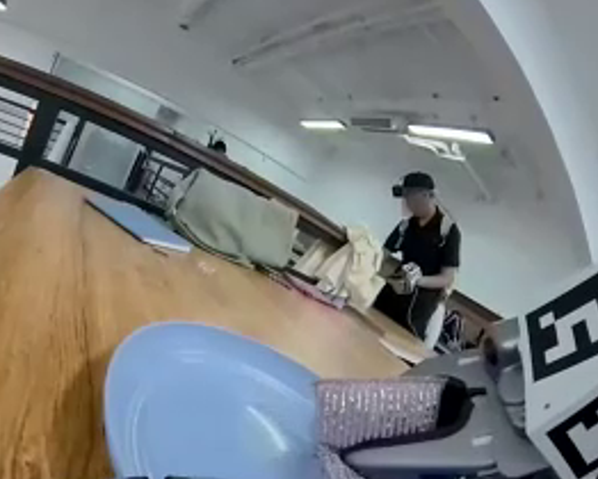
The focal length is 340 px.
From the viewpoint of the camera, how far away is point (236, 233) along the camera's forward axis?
838 millimetres

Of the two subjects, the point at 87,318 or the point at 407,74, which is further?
the point at 407,74

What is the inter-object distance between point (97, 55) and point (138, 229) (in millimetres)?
5590

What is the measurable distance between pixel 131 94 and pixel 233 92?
1744 millimetres

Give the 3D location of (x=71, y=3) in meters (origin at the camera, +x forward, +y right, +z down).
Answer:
(4.035, -2.956, -3.762)

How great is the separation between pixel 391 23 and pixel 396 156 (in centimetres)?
274.5

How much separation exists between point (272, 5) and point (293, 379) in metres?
4.981

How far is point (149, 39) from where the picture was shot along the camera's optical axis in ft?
15.948

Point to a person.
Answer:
[421,238]

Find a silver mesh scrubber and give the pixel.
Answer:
[382,418]

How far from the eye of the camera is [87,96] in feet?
2.581

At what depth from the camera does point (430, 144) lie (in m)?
4.880

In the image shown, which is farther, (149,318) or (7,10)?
(7,10)

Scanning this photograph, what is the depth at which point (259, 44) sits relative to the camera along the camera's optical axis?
16.658ft

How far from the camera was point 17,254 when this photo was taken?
0.242 meters

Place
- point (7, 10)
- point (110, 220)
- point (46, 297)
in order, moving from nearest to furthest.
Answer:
point (46, 297)
point (110, 220)
point (7, 10)

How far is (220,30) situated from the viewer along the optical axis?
5057mm

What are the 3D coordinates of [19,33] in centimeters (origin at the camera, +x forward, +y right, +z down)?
(379.5, -377.5, -342.4)

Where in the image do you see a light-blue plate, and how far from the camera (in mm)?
(213, 395), 224 mm

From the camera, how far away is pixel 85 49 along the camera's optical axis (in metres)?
4.417
